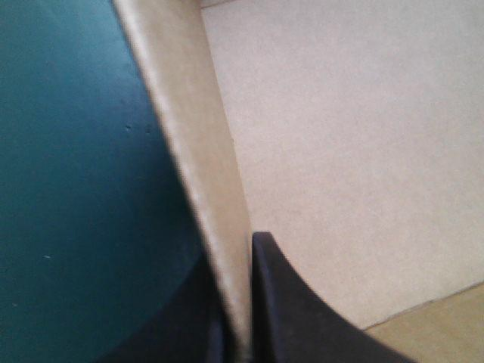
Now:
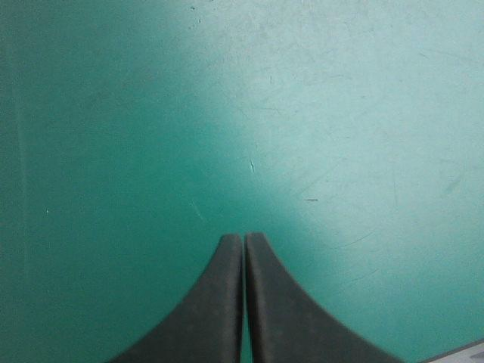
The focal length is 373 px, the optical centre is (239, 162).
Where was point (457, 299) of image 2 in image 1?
out of view
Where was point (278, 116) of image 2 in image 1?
out of view
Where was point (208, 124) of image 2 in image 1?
out of view
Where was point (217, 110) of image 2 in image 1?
out of view
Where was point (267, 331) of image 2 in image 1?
on the gripper
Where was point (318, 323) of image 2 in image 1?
on the gripper
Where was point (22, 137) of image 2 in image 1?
out of view
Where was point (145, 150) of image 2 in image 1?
out of view
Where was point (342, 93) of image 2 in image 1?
out of view
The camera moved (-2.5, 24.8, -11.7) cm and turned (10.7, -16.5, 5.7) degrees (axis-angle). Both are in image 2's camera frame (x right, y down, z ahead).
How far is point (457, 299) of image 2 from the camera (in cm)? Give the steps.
Same point in image 1: out of view, so can't triangulate
Depth by eye ≈ 26.1 cm
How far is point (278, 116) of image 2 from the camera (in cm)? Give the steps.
Same point in image 1: out of view, so can't triangulate
Depth by eye ≈ 29.3 cm
